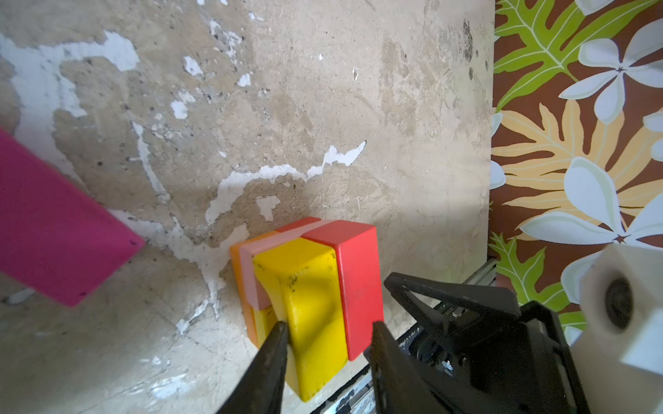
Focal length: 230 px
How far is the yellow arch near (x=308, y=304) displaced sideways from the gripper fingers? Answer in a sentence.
The side-to-side move that centers the gripper on the yellow arch near (x=308, y=304) is 0.8 cm left.
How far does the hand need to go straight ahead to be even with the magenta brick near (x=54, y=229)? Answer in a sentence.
For the fingertips to be even with the magenta brick near (x=54, y=229), the arm must advance 0.6 cm.
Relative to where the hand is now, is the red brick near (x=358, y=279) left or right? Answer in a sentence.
Horizontally, the red brick near (x=358, y=279) is offset from the gripper to the right.
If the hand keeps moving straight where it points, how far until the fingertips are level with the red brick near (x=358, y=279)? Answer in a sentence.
Depth-wise, along the approach, the red brick near (x=358, y=279) lies in front of the fingers by 2.7 cm.
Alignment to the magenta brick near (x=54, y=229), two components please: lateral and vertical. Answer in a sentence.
In the plane at right angles to the fingers, the tool must move to align with the magenta brick near (x=54, y=229) by 9.2 cm left and 4.5 cm up.
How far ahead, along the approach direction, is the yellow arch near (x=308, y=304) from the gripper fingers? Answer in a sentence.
The fingertips would come level with the yellow arch near (x=308, y=304) after a forward move of 0.8 cm.
